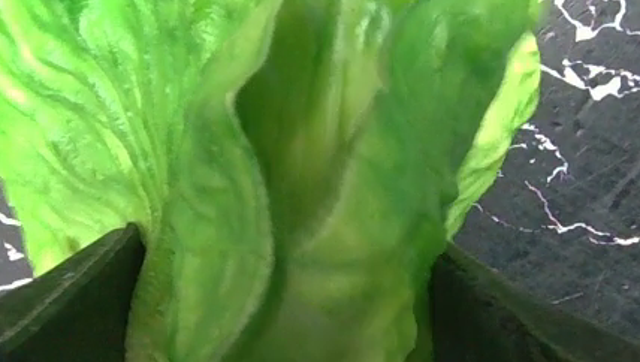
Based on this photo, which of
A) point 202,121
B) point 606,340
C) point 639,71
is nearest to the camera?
point 606,340

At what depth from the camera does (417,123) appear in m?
0.125

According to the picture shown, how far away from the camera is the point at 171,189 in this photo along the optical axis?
12.5 centimetres

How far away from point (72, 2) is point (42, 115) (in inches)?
0.98

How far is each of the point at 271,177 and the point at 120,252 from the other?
0.035m

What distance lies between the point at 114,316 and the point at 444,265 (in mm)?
62

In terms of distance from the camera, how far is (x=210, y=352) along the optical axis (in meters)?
0.121

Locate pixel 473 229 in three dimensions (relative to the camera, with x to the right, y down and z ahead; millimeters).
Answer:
(44, 14, 188)

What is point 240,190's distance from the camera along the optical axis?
117mm

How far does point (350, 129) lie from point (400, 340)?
44 mm

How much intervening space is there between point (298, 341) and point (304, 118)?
0.042 metres

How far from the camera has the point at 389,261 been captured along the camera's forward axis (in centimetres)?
12.5

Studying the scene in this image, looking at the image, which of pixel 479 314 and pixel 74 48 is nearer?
pixel 479 314

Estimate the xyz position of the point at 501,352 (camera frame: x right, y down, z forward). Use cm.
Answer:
(2.5, 2.3, 9.0)

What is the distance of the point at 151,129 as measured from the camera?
12.9cm

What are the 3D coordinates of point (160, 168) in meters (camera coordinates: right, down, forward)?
(-0.032, -0.003, 0.130)

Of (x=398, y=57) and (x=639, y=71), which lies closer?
(x=398, y=57)

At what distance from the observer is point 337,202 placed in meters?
0.120

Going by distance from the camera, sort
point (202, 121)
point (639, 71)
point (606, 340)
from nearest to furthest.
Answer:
point (606, 340) → point (202, 121) → point (639, 71)

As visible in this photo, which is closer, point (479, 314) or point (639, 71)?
point (479, 314)

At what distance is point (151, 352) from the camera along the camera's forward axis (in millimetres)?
136

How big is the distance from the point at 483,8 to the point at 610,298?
11.6 cm

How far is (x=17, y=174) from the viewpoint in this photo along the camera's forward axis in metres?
0.140
